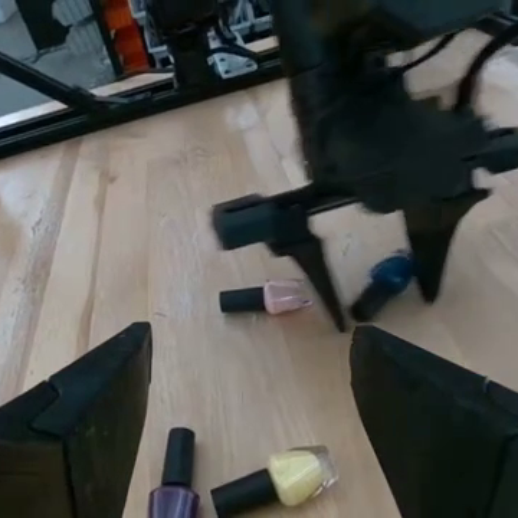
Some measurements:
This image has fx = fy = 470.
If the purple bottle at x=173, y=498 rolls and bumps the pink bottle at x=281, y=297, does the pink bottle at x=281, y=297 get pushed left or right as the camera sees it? Right.
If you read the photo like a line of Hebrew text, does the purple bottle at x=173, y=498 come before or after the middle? After.
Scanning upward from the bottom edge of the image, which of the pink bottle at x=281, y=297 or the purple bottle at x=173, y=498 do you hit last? The pink bottle.
